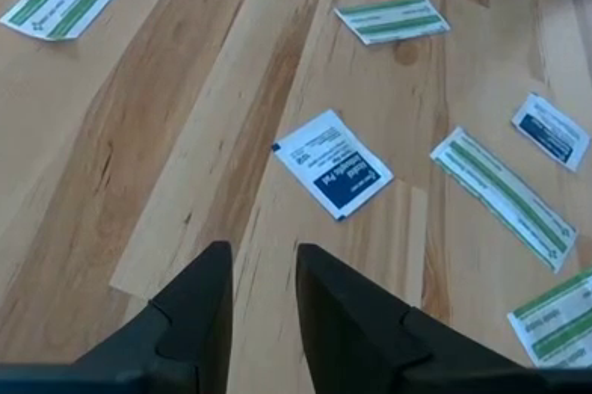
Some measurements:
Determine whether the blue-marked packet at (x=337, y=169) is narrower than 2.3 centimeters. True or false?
false

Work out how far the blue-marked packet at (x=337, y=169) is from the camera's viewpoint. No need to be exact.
25 centimeters

